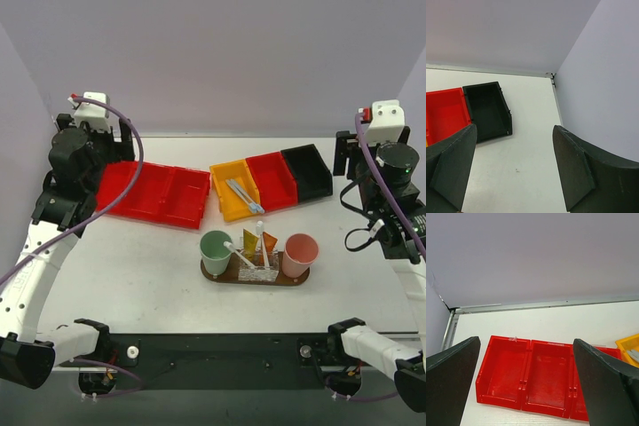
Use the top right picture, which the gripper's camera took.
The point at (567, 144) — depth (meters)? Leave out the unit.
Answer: 0.108
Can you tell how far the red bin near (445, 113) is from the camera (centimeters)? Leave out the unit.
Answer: 55.3
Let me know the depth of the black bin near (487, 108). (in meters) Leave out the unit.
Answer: 0.605
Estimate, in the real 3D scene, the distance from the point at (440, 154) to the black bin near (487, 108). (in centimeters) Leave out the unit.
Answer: 54.2
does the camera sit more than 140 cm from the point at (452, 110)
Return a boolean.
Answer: False
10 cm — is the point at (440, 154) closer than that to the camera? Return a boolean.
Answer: True
